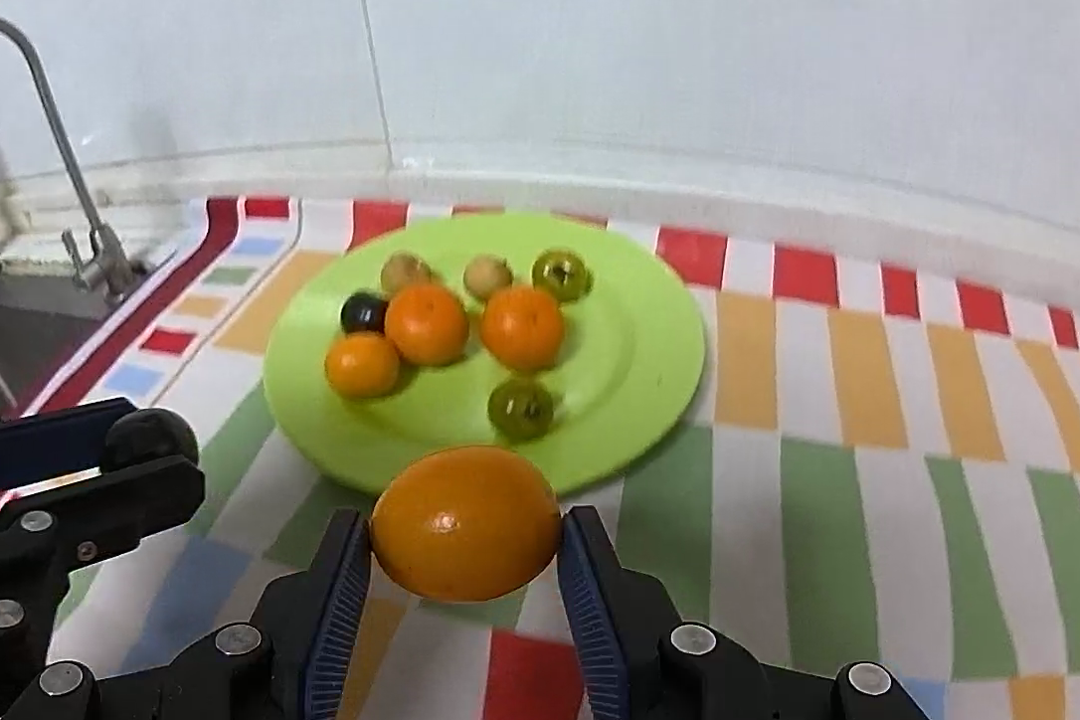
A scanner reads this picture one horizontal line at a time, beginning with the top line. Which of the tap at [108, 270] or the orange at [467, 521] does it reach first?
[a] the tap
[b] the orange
a
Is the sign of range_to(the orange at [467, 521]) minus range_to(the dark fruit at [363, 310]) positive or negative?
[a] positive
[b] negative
b
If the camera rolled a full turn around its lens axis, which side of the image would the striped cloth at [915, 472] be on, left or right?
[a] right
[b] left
a
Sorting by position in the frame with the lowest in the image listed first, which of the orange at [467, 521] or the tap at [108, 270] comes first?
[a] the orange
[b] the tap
a
